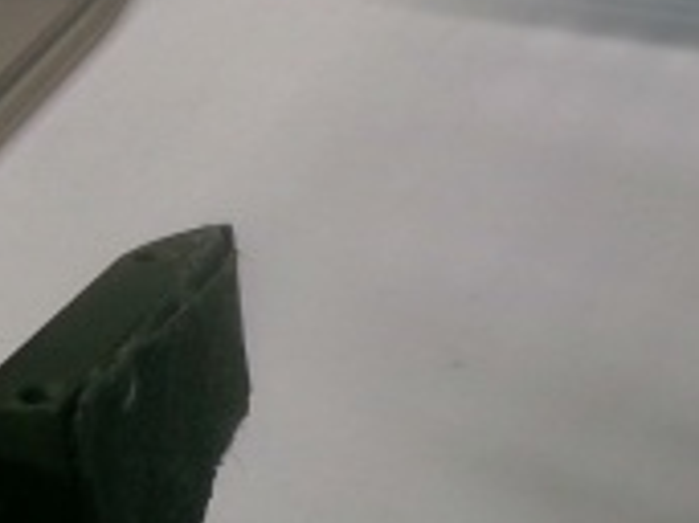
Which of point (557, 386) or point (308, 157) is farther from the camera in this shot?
point (308, 157)

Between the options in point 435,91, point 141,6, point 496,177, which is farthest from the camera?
point 141,6

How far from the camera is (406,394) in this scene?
5.84 inches

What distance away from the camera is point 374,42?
21.2 centimetres

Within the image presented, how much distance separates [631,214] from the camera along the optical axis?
0.154 m

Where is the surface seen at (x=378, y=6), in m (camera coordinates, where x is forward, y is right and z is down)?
(0.221, 0.008, -0.064)

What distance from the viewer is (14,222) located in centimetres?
21.6

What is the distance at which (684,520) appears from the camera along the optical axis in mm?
118

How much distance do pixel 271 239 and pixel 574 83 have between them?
7.0 centimetres

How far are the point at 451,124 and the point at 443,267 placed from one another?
38mm

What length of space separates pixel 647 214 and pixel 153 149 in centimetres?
11.8

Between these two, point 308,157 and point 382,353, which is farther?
point 308,157

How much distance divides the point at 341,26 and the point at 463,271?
0.289 feet

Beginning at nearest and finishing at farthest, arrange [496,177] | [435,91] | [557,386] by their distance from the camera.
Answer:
[557,386]
[496,177]
[435,91]

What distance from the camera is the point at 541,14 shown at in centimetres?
19.7

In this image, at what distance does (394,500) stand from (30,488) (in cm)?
7.8

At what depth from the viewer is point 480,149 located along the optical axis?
17.8 centimetres

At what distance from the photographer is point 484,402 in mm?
142

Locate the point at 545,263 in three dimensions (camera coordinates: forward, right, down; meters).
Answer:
(0.154, 0.035, 0.000)

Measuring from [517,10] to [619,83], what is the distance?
0.038 m

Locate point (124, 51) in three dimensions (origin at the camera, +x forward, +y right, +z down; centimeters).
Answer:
(24.8, -5.8, -5.6)

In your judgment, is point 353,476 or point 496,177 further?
point 496,177

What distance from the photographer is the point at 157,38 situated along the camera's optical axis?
247 millimetres
